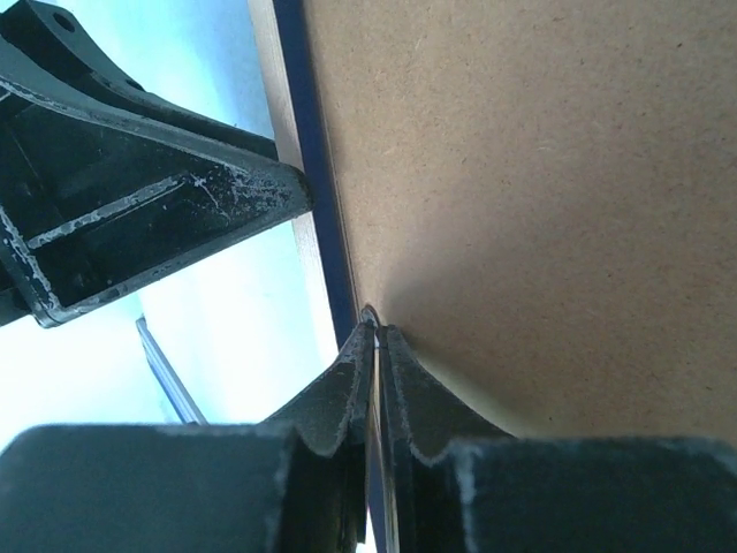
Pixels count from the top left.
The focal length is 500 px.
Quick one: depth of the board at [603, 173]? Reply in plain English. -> Looks like 3.3 inches.
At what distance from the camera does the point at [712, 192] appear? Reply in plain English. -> The point at [712, 192] sits about 2.8 inches away.
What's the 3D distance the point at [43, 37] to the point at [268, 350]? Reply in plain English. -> Looks like 6.8 inches.
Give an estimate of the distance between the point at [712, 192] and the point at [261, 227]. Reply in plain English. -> It's about 4.4 inches.
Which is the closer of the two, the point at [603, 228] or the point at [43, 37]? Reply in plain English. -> The point at [603, 228] sits closer.
